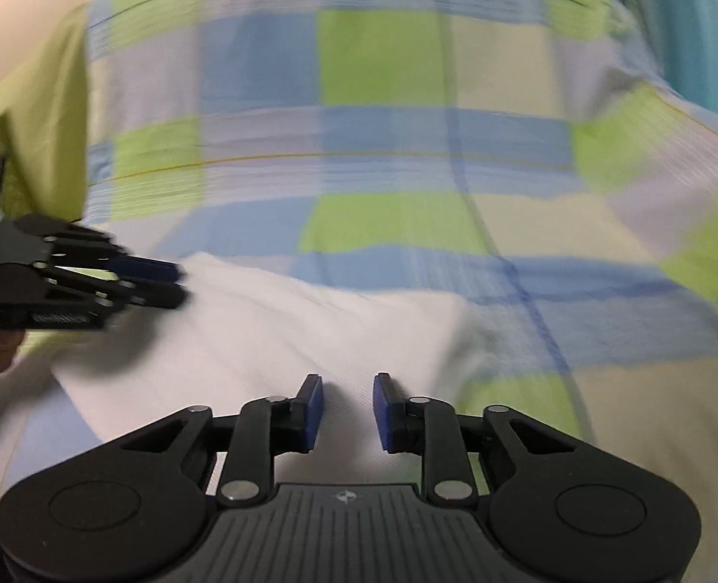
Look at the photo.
For the point at (262,275) and the point at (564,476), which is farther from the camera? The point at (262,275).
Which is closer to where the photo was taken from, the point at (618,243) or the point at (268,188)? The point at (618,243).
how far away is the point at (342,335) from the camera in this shot 162 millimeters.
The point at (493,125) is less than 800 millimeters from camera, true? Return a boolean. True
What's the z-distance of the point at (153,62) from the camera? 366 millimeters.
distance the point at (493,125) and the point at (564,476) 457 millimeters.
